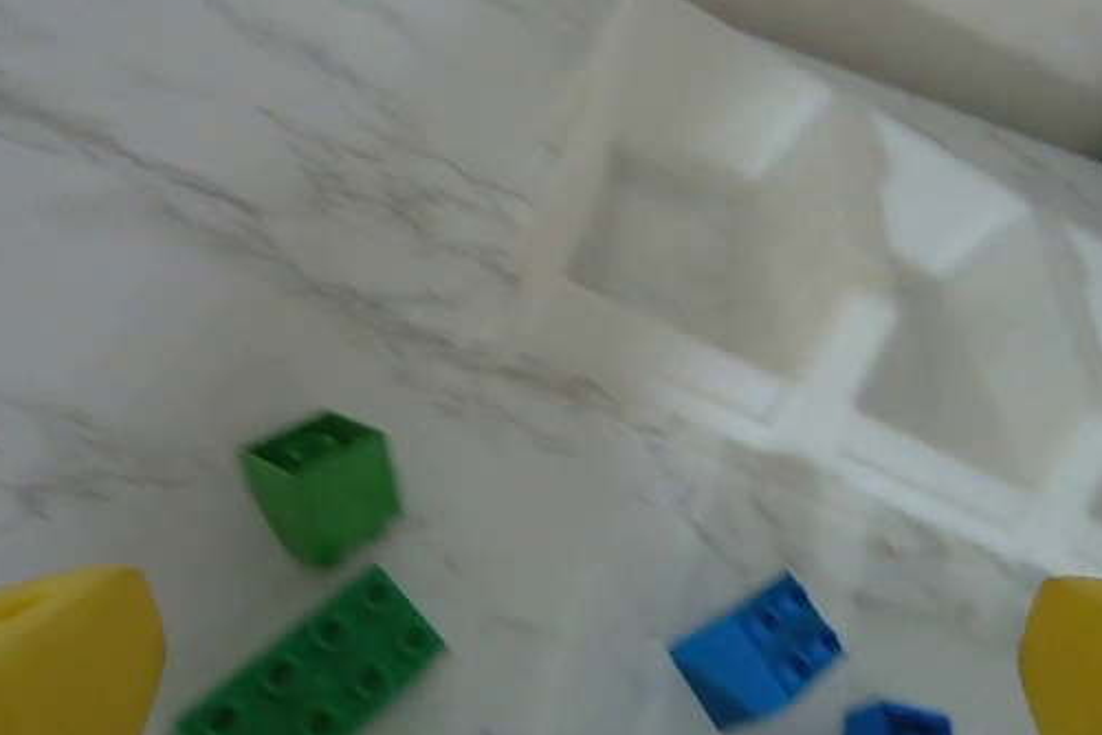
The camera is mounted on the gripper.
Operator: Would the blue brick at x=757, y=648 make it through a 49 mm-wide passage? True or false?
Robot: True.
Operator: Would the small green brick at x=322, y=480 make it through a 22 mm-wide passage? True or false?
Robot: False.
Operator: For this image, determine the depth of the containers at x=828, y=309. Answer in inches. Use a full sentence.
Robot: The distance from the camera to the containers at x=828, y=309 is 12.5 in.
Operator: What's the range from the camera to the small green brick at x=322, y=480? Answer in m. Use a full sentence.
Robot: In camera coordinates, the small green brick at x=322, y=480 has a depth of 0.235 m.
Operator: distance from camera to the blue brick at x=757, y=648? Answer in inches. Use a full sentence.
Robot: The blue brick at x=757, y=648 sits 10.2 in from the camera.
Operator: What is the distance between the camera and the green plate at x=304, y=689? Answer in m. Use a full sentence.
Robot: Measured from the camera, the green plate at x=304, y=689 is 0.211 m away.
